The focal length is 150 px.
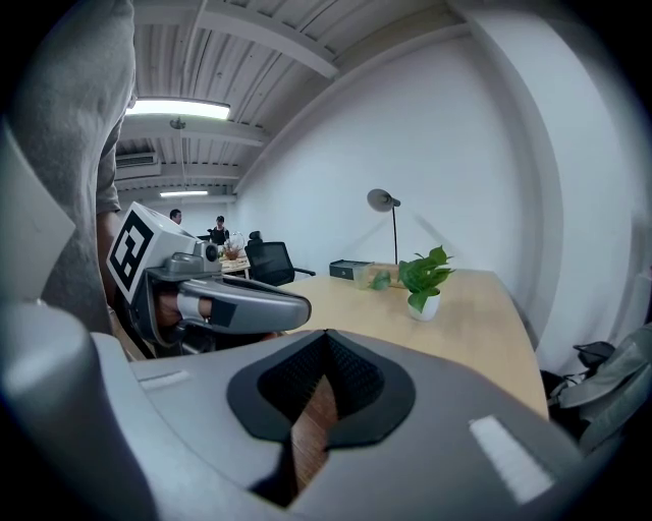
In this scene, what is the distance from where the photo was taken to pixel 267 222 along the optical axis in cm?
266.2

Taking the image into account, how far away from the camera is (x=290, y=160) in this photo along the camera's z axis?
6.176ft

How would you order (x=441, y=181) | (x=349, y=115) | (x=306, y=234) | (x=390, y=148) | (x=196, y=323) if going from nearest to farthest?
(x=196, y=323) < (x=441, y=181) < (x=390, y=148) < (x=349, y=115) < (x=306, y=234)

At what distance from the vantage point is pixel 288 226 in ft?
7.02

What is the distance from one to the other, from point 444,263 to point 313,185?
159.9 cm

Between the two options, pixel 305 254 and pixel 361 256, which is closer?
pixel 361 256

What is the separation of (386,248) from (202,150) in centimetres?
371.8

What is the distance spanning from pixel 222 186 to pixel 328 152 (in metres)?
4.51

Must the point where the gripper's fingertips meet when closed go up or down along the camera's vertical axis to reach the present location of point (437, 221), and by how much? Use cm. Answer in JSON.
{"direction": "up", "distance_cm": 28.4}

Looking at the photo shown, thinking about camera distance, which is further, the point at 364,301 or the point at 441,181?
the point at 441,181

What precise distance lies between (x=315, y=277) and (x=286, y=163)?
185.2 centimetres

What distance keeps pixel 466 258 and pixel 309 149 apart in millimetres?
1870

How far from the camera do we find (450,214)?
31.31 inches

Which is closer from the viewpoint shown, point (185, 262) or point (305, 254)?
point (185, 262)

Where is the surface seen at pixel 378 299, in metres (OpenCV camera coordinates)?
(0.198, 0.165, 0.561)

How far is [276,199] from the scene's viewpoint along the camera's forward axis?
229.7 cm

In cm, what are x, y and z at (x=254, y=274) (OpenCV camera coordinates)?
(-67.8, 16.4, 135.7)

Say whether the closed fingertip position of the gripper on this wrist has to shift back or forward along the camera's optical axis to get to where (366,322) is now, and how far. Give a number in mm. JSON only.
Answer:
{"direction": "forward", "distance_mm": 320}

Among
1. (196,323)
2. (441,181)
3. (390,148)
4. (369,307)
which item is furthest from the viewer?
(390,148)

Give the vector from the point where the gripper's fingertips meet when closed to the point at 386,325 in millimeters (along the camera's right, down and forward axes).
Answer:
(175, 140, 290)

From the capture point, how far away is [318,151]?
1.50 m

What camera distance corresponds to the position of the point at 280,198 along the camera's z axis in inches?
86.59

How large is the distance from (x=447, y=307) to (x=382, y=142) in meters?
1.22

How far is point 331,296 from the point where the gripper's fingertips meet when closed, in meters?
0.54

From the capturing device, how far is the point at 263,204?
2.68 metres

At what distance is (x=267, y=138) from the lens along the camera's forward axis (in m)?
2.09

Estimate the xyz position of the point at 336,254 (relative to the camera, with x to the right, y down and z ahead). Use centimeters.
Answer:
(10.1, -1.9, 155.9)
